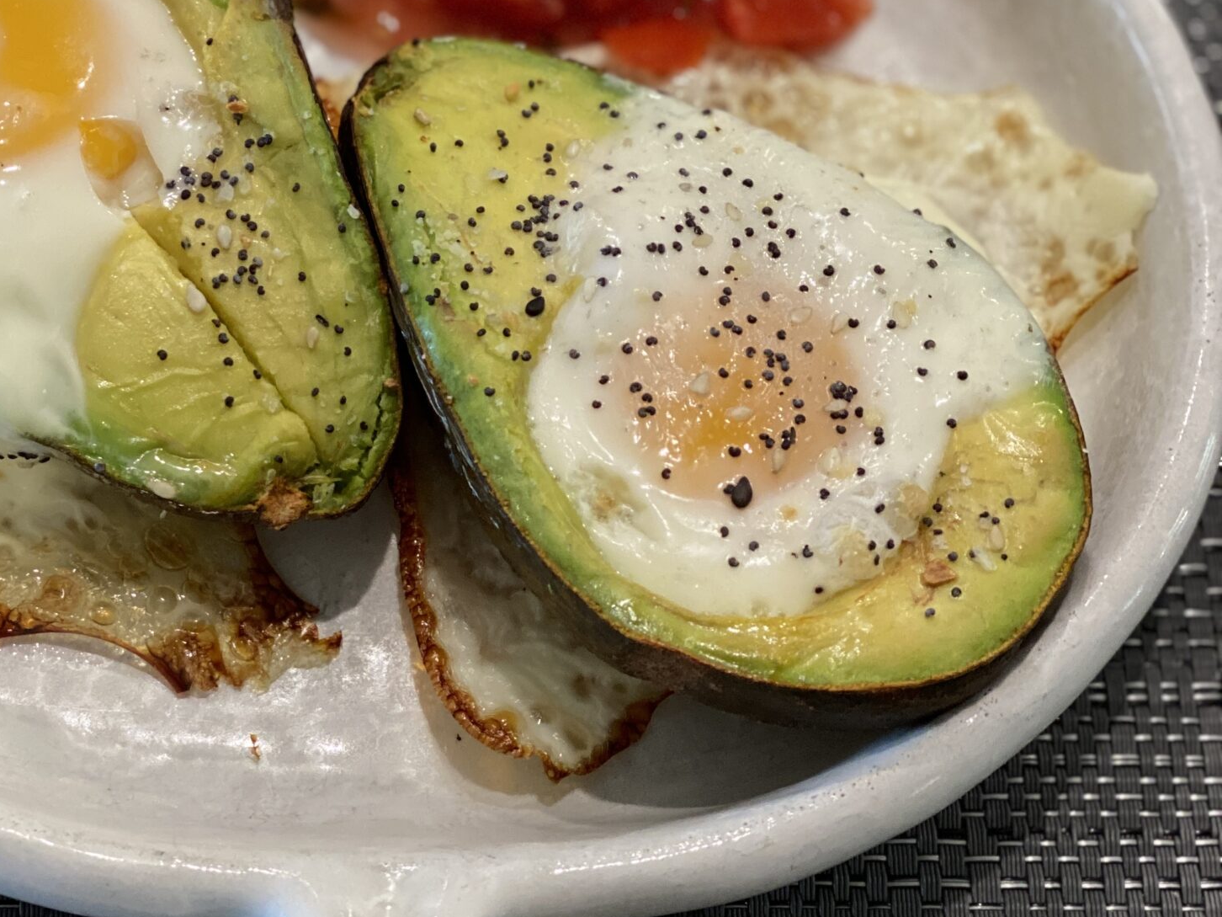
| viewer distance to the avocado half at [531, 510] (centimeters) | 32.2 |
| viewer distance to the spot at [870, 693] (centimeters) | 31.5 |
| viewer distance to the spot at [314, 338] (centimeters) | 33.0 |
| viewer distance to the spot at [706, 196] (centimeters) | 34.3 |
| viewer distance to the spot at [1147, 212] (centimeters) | 36.1 |
